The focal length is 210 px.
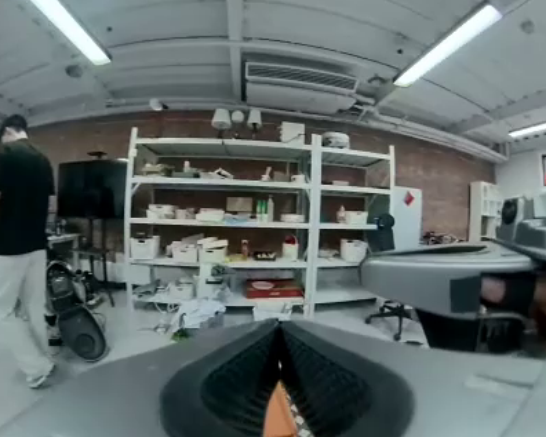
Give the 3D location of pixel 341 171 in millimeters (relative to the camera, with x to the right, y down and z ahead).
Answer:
(974, -671, 2857)

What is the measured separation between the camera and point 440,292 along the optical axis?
9.8cm

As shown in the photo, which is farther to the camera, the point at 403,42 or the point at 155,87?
the point at 155,87

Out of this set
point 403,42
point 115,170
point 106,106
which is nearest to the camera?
point 403,42

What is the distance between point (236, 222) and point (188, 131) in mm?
1550

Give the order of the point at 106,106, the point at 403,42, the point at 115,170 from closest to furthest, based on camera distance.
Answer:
the point at 403,42 < the point at 115,170 < the point at 106,106

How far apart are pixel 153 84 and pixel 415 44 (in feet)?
10.703

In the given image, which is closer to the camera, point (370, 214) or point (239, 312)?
point (239, 312)

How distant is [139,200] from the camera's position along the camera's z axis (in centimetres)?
246.6

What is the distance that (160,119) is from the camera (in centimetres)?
255.4

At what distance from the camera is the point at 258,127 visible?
2195 millimetres

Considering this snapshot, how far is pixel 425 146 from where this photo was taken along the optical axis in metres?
3.056

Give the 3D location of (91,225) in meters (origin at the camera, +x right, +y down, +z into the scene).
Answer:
(-2.374, 0.090, 2.224)

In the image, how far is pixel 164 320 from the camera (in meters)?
1.835

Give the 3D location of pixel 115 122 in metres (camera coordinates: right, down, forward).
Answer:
(-2.309, -1.417, 2.460)

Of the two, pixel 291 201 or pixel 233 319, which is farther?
pixel 291 201

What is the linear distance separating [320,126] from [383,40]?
1.411 meters

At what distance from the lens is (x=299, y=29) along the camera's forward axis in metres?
1.580

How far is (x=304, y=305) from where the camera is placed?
218.4 cm

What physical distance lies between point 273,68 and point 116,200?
234.1 cm

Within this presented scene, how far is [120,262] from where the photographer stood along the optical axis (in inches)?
97.48

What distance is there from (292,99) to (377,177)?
5.462 feet

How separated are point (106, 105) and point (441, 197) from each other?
567.9 centimetres
